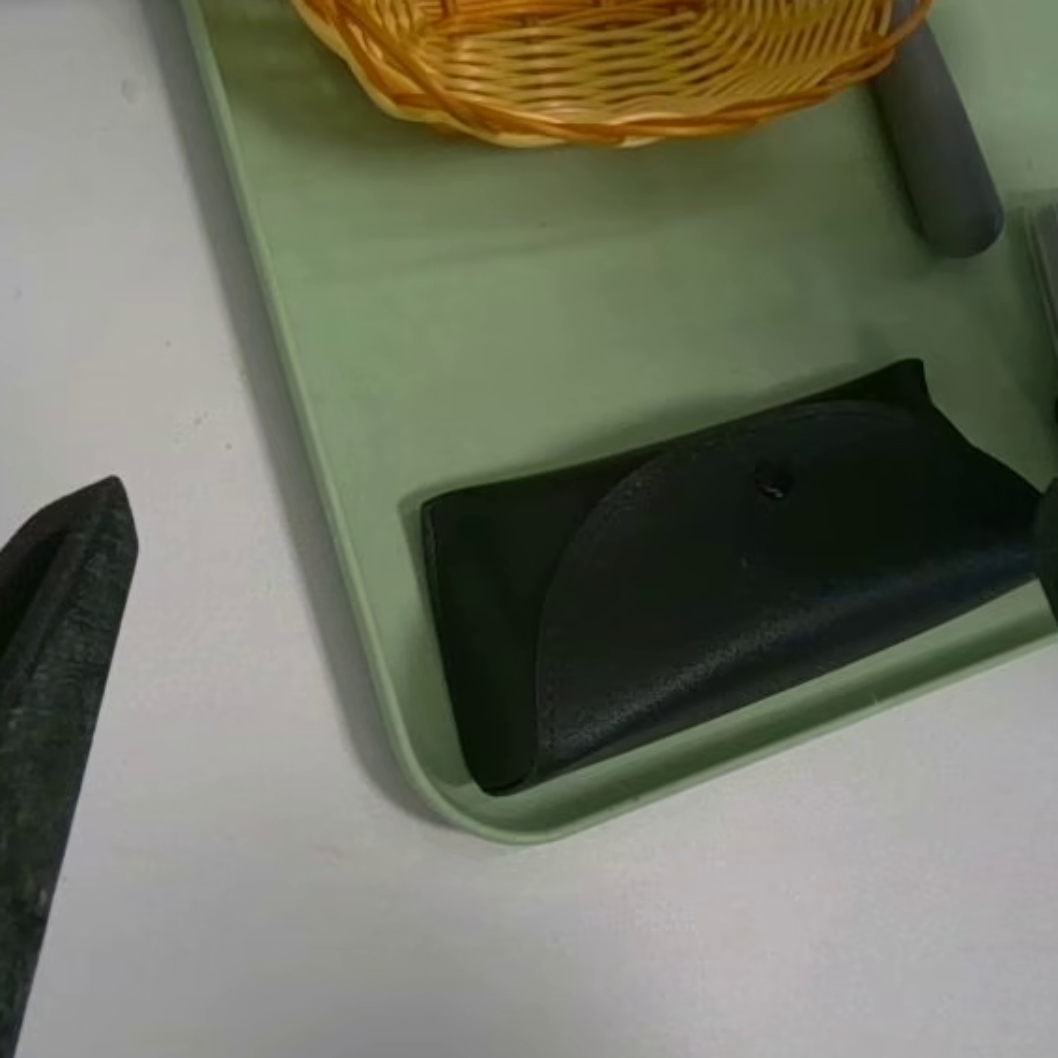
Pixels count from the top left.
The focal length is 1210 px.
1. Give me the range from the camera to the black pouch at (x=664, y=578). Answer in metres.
0.279 m
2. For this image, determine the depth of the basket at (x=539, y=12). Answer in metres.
0.311 m
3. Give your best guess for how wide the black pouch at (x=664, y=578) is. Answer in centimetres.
6.5 cm
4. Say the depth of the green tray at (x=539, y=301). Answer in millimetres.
317 mm
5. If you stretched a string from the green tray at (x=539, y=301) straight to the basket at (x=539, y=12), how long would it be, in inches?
2.9 in
